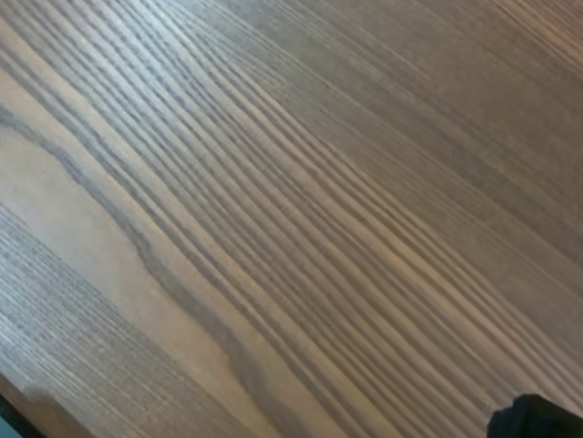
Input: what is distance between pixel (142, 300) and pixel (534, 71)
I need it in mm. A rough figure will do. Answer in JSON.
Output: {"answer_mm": 255}
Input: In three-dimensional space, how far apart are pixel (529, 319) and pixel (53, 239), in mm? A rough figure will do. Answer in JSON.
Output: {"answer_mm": 270}
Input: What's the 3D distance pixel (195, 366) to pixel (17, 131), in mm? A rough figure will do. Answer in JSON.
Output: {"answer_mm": 173}
